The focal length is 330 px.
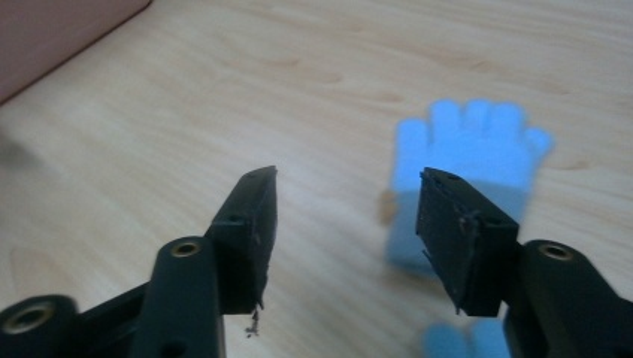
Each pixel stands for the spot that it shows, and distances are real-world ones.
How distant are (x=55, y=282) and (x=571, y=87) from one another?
349 millimetres

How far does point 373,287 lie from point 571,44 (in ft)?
0.80

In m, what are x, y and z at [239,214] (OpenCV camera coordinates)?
(-0.018, 0.008, 0.075)

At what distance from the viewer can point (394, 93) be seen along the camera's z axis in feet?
0.78

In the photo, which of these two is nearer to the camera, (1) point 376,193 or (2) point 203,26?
(1) point 376,193

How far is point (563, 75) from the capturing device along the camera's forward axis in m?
0.23

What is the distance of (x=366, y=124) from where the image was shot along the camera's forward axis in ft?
0.73

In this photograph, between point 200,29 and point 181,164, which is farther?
point 200,29

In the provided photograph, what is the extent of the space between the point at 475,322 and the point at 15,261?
25.6 cm

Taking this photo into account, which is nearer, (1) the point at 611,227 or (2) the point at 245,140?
(1) the point at 611,227

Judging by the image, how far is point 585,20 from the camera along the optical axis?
0.855ft

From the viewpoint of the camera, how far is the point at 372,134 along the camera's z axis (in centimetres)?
21.8

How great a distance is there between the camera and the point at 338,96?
0.792 feet

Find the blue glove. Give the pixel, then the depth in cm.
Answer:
(468,152), 19.0 cm

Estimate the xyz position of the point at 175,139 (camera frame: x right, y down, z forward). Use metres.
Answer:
(-0.102, -0.028, 0.234)

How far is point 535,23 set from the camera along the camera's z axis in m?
0.27

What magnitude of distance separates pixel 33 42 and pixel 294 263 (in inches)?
11.65

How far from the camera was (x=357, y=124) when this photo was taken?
0.22 m
